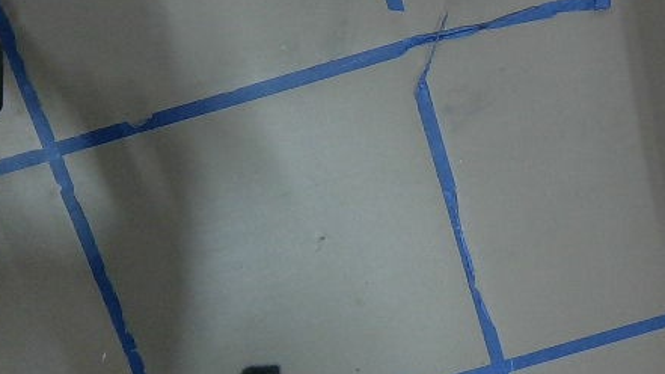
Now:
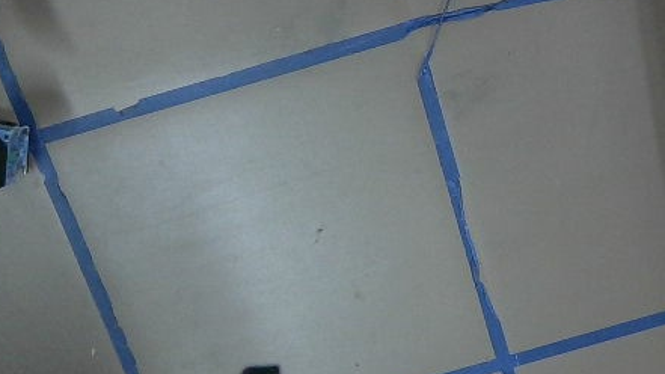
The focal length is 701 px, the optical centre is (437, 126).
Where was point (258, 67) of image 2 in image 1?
[264, 82]
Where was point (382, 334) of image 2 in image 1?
[381, 339]
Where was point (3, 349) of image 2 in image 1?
[18, 353]
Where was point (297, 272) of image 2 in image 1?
[300, 279]
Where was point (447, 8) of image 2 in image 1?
[443, 27]
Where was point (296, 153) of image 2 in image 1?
[299, 164]
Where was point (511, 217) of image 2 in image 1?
[505, 226]
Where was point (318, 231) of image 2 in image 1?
[321, 239]
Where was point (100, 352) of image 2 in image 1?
[110, 356]
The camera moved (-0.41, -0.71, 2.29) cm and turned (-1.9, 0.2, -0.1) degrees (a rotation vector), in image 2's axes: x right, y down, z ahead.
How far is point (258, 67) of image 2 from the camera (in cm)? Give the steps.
Same point in image 1: (264, 82)
Lens distortion: small
Corrected for the turn = (264, 82) rotated by (1.9, -0.2, 0.1) degrees = (261, 58)
Shift in y = 58 - 67 = -9 px, too small to triangulate
Depth: about 42.8 cm
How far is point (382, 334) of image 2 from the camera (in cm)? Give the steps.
Same point in image 1: (381, 339)
Lens distortion: small
Corrected for the turn = (381, 339) rotated by (1.9, -0.2, 0.1) degrees = (379, 314)
Shift in y = 314 - 334 = -20 px
Pixels from centre = 314 - 126 = 188 px
Depth = (focal length * move down - pixels from centre * move ahead) / shift = (701 * (-0.71) - 188 * 2.29) / (-20) = (-497.71 - 430.52) / (-20) = -928.23 / (-20) = 46.4 cm
